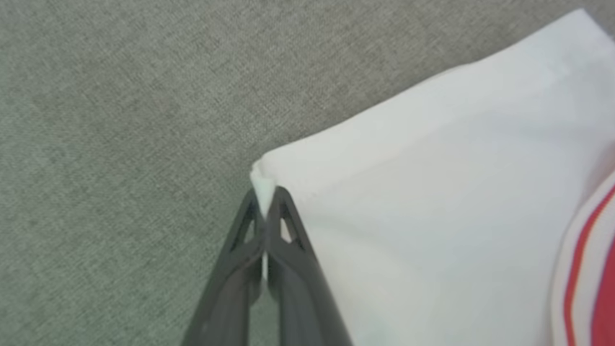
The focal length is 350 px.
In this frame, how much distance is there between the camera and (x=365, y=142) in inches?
4.80

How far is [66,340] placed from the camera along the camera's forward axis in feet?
0.317

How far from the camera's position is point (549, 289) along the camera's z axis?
12.8 cm

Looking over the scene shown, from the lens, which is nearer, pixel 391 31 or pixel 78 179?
pixel 78 179

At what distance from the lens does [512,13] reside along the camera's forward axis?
0.468 ft

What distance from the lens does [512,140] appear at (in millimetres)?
134

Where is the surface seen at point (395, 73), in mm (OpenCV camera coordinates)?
(30, -35, 129)

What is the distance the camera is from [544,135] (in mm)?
136

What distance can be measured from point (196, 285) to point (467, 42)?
12.8 cm

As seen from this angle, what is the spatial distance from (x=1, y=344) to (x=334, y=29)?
0.479ft

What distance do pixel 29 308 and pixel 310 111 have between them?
106mm

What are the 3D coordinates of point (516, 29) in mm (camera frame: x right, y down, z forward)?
(79, -55, 142)

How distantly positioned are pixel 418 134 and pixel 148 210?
0.093 m

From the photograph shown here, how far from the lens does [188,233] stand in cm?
10.7

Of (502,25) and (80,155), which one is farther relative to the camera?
(502,25)

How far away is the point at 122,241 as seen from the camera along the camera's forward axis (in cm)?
10.3

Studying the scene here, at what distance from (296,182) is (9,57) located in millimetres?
103

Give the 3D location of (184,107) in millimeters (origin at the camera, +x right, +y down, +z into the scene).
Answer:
(-40, -21, 111)

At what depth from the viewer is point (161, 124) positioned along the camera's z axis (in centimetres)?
10.9

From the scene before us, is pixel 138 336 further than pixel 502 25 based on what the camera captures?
No
